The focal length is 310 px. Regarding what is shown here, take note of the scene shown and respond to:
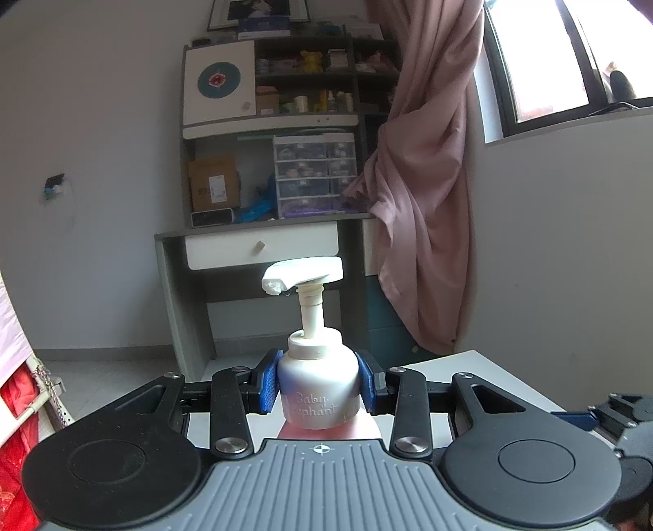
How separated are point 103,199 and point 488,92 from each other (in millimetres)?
2221

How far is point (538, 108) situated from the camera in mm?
807

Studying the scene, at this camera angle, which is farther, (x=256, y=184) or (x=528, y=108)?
(x=256, y=184)

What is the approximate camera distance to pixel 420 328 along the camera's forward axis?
4.425ft

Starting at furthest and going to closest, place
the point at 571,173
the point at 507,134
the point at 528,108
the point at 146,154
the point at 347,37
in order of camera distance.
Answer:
the point at 146,154
the point at 347,37
the point at 507,134
the point at 528,108
the point at 571,173

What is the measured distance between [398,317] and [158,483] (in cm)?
135.9

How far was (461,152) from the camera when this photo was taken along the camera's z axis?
1.101m

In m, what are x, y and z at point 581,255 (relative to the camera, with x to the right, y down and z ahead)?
(0.739, -0.059, 0.628)

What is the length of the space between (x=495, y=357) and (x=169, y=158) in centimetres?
204.0

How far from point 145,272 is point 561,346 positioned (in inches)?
83.09

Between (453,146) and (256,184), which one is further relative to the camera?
(256,184)

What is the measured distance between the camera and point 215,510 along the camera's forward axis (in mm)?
43

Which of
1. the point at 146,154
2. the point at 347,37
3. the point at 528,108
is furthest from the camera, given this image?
the point at 146,154

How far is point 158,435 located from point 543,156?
3.445 ft

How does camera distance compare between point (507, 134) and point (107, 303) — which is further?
point (107, 303)

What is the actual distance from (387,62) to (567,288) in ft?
4.836

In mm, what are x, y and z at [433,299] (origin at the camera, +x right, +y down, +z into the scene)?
(505, 100, 1279)

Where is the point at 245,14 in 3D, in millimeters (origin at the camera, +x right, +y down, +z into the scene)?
(-438, -1606, 1358)

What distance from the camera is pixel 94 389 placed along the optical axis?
4.383 feet

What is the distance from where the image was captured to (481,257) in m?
1.165

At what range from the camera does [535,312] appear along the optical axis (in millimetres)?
862

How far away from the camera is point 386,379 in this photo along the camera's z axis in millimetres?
107

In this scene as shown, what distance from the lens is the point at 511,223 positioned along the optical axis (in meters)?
0.939
